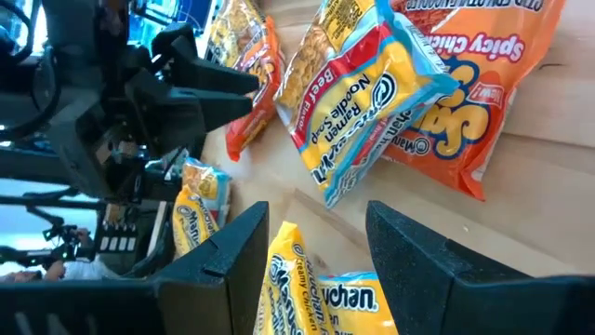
Measured from the fingertips, the orange spicy chicken packet at (483,93) is 4.4 inches away.
